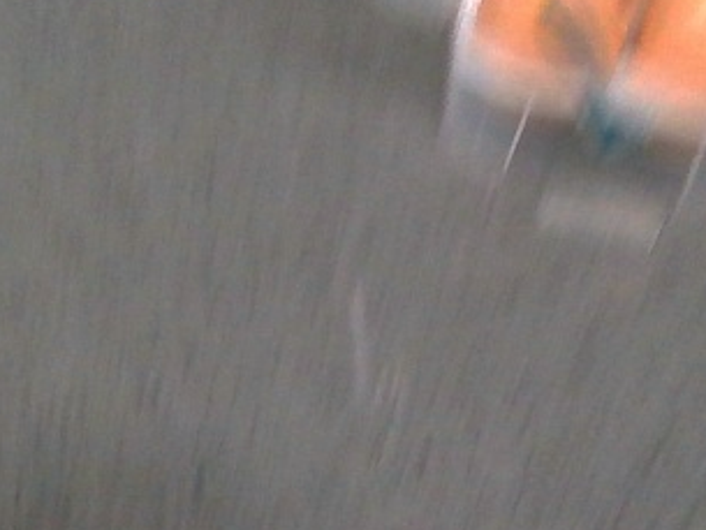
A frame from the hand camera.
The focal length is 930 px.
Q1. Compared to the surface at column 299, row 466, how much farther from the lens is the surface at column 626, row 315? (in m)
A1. 0.043m

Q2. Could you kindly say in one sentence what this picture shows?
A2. It is a motion-blurred view of a grey surface with an unclear orange and whitish object partly visible at the upper right.

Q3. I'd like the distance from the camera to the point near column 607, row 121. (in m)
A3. 0.262m

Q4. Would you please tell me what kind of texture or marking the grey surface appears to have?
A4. It has a faint, streaky look with slightly darker smears running mostly up and down.

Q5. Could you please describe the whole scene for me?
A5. The photo is very blurry and mostly shows a plain grey surface. In the upper right corner there is something orange with whitish and teal areas, too smeared to identify. A few thin, pale streaks also appear in the picture.

